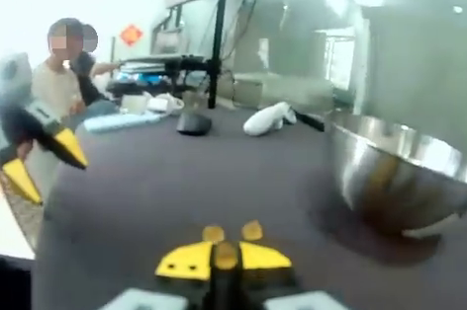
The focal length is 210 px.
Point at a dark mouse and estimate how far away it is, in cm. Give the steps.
Location: (192, 123)
Edges: (177, 124), (211, 124)
Span in the image = 211 − 177 = 34 px
Real span ≈ 6.5 cm
Distance from the camera = focal length × real span ÷ span in the image = 210 × 6.5 ÷ 34 = 40.1 cm
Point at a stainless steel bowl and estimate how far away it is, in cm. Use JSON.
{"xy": [401, 178], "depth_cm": 9.9}
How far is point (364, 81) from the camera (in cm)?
52.8
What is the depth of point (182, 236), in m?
0.15
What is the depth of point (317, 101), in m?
0.71
